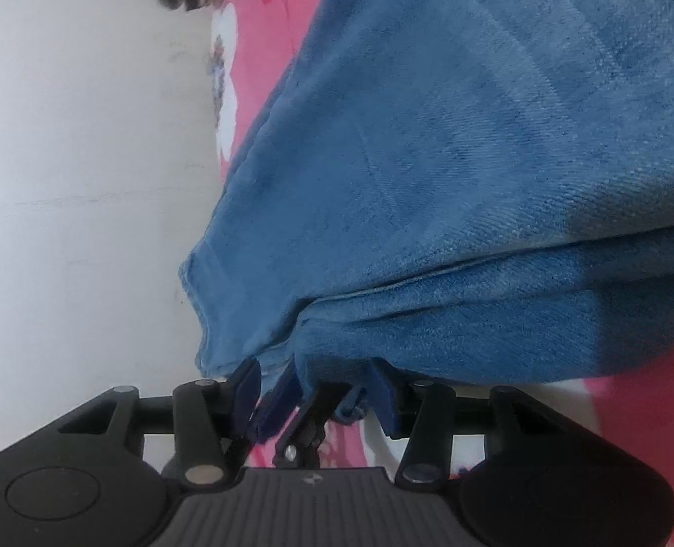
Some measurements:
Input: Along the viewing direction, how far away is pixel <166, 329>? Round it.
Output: approximately 109 cm
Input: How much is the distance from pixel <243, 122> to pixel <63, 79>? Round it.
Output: approximately 102 cm
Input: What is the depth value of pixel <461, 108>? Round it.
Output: approximately 11 cm
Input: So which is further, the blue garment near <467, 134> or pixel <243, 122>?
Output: pixel <243, 122>
